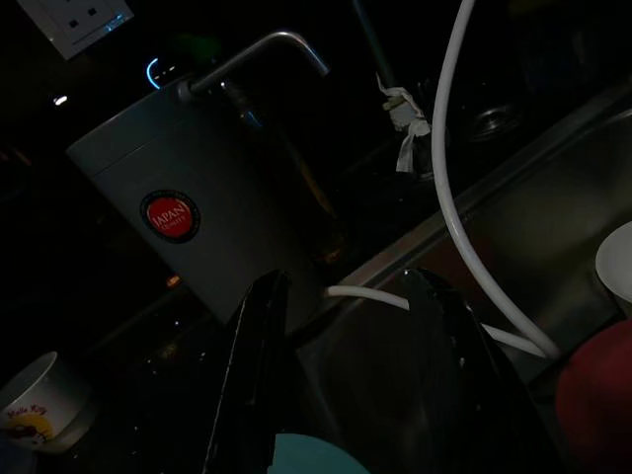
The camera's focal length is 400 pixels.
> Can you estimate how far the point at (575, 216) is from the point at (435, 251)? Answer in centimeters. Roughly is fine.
18 cm
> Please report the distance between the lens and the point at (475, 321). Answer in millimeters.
83 mm
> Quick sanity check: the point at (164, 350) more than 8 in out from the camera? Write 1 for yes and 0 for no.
1
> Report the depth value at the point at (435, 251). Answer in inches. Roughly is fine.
17 in
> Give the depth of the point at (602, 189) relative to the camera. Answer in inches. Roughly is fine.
18 in
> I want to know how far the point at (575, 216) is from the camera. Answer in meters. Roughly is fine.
0.46 m
